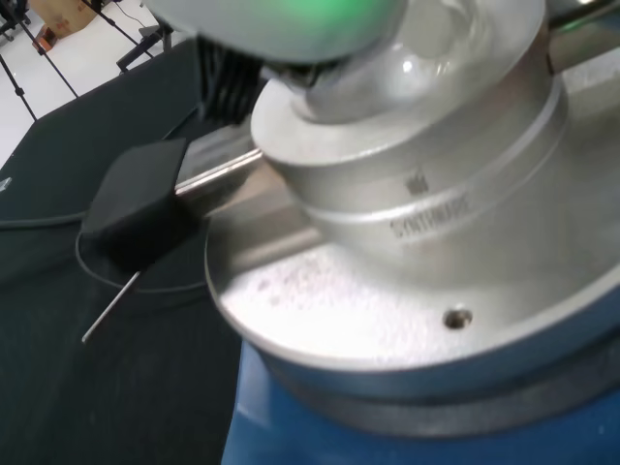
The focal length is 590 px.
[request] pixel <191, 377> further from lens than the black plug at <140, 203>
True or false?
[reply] true
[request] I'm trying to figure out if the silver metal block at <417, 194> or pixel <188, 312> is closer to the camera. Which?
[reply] Closer: the silver metal block at <417, 194>
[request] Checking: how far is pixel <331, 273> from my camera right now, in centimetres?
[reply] 14.7 cm or so.
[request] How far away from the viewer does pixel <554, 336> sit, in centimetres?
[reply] Around 11.3 cm.
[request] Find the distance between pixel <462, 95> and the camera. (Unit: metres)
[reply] Roughly 0.124 m from the viewpoint.
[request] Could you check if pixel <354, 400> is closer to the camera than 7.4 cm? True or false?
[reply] false
